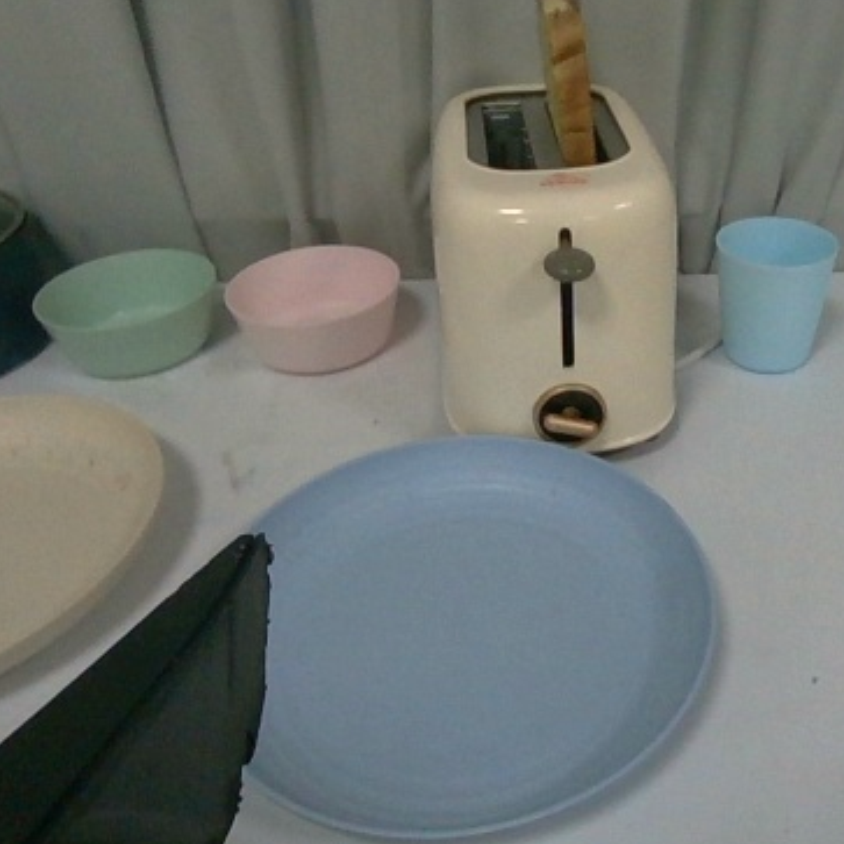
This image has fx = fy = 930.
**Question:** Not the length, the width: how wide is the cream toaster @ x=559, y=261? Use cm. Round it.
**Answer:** 13 cm.

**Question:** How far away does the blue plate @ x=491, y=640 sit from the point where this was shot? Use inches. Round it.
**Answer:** 16 in.

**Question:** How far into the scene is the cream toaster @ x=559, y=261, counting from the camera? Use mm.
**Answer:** 444 mm.

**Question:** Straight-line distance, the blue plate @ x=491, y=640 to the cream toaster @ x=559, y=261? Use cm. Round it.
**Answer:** 18 cm.

